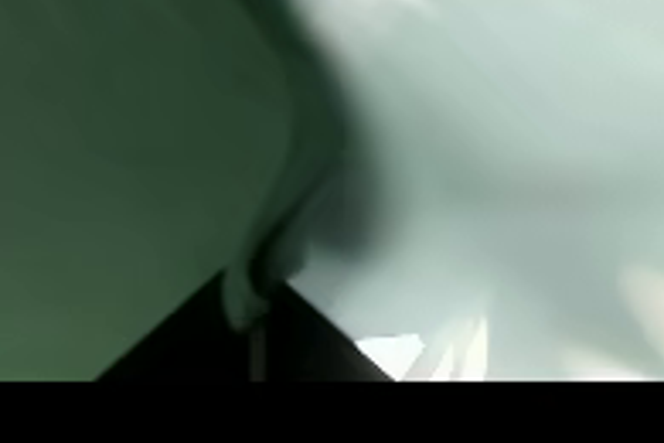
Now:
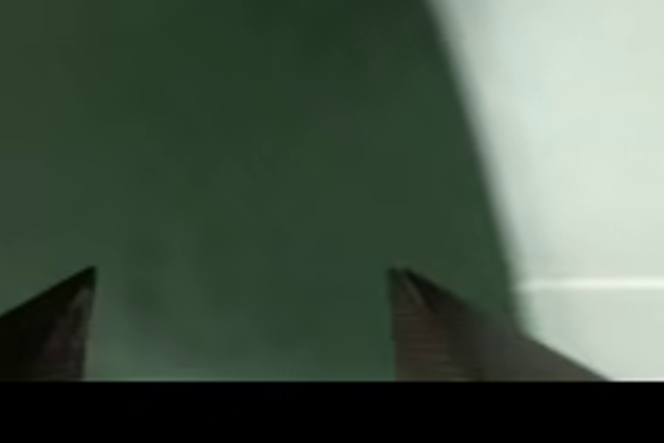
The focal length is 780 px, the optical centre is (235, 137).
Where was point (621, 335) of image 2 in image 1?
out of view
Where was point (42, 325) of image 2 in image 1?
on the gripper
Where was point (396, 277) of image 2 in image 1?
on the gripper
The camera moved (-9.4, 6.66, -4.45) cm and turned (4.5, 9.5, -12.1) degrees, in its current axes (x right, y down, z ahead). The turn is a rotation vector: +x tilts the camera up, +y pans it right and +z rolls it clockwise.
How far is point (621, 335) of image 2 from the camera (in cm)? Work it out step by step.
Same point in image 1: out of view, so can't triangulate
Estimated depth ≈ 22.9 cm
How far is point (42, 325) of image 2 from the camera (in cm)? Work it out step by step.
Same point in image 1: it moves with the camera, so can't triangulate
Estimated depth ≈ 15.7 cm
